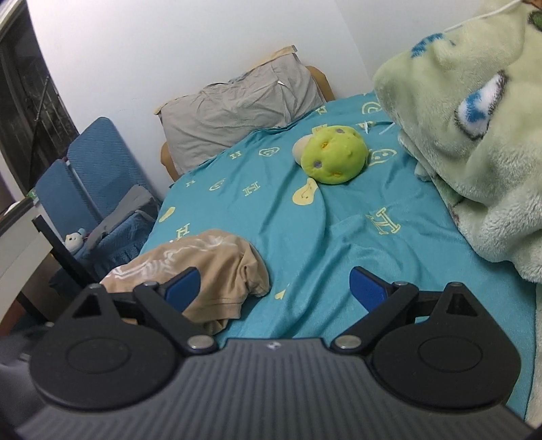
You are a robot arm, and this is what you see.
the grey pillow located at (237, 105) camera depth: 0.946 meters
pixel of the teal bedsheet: (305, 217)
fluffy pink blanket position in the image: not in the image
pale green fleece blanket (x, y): (474, 135)
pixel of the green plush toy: (334, 156)
